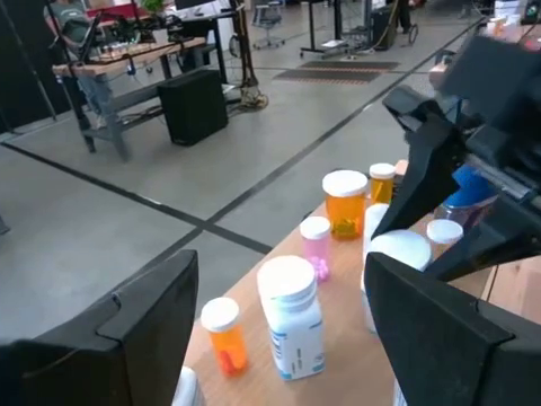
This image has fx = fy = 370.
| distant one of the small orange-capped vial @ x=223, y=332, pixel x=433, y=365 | small orange-capped vial @ x=223, y=332 |
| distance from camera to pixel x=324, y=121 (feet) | 11.0 |
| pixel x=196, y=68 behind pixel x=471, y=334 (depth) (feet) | 11.5 |
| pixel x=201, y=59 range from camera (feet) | 11.7 |
